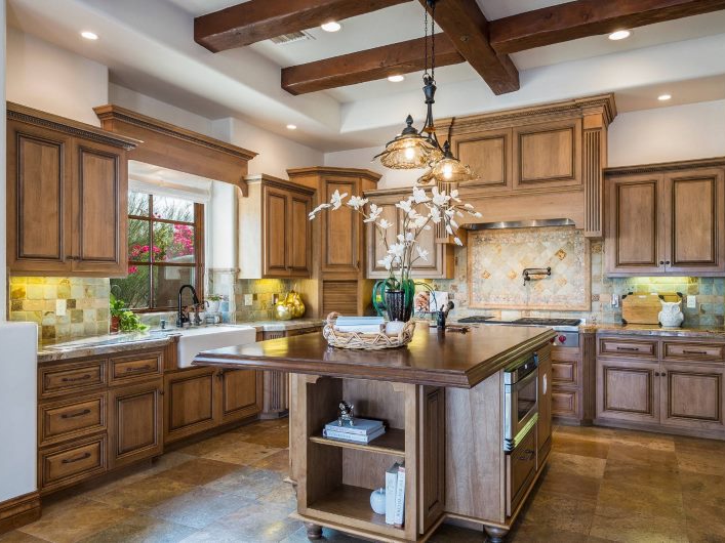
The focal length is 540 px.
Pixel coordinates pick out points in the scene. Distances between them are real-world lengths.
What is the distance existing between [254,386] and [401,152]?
2779 mm

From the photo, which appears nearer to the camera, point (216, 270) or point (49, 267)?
point (49, 267)

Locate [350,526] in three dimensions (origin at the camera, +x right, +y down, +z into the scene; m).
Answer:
(-0.06, 1.17, 2.46)

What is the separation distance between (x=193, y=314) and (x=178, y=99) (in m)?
1.89

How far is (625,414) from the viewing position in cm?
458

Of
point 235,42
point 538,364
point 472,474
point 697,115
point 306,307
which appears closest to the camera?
point 472,474

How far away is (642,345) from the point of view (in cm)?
450

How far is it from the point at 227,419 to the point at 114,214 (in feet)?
6.27

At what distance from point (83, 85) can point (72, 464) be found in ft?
8.46

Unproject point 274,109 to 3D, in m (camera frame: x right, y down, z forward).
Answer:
(-0.82, -1.52, 4.98)

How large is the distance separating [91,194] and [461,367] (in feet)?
9.13

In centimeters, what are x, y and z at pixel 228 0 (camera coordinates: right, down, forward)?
(-92, -186, 365)

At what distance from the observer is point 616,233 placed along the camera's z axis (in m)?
4.91

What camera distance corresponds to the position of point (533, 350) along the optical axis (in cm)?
304

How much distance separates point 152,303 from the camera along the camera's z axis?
15.3 feet

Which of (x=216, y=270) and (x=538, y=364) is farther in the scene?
(x=216, y=270)

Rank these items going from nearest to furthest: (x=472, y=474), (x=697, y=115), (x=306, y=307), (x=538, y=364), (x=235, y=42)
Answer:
(x=472, y=474), (x=538, y=364), (x=235, y=42), (x=697, y=115), (x=306, y=307)

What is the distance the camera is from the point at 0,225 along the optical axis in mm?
2857

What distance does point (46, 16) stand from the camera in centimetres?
321

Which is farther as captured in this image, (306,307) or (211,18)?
(306,307)

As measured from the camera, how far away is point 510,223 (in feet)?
17.5

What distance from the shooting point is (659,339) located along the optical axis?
14.6ft

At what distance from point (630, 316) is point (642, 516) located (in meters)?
2.36
